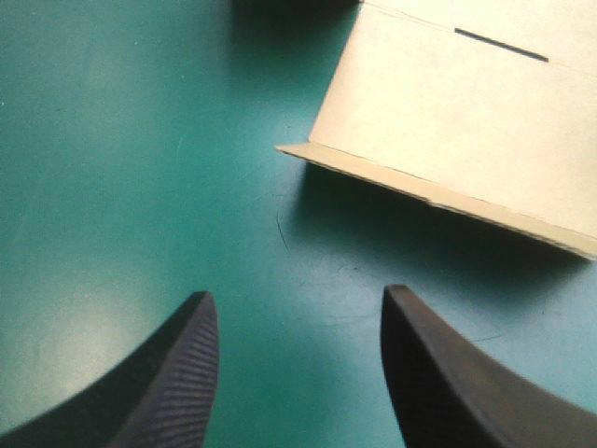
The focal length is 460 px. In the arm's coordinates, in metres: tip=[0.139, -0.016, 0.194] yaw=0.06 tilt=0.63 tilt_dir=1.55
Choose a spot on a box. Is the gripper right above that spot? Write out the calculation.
Box: at (466, 121)
Going straight down, the gripper lands at: (285, 324)
Gap right in the image ~ 0.109 m
Gap up in the image ~ 0.114 m
Image right, in the arm's axes = (cos(yaw), sin(yaw)) = (cos(0.06), sin(0.06)) = (0.998, 0.060)
Image up, in the arm's axes = (-sin(yaw), cos(yaw)) = (-0.060, 0.998)
Move = gap right * image right + gap up * image up = 0.109 * (0.998, 0.060) + 0.114 * (-0.060, 0.998) = (0.102, 0.120) m
New position = tip + move = (0.139, -0.016) + (0.102, 0.120) = (0.241, 0.104) m
Length of the move = sqrt(0.102**2 + 0.120**2) = 0.157 m
Lined up (within 0.02 m)? 0.157 >= 0.02, so no
